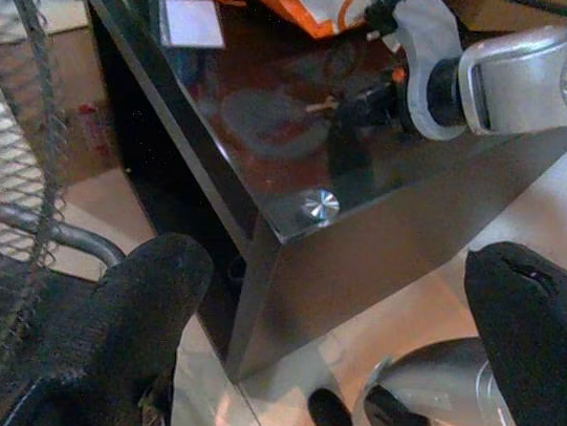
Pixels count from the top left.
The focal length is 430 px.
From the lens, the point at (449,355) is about 0.40 m away.
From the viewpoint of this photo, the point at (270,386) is 0.76 m away.
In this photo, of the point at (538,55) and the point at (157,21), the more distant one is the point at (157,21).
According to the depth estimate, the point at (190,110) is 0.39 m from the camera.
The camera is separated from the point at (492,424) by 0.33 m.
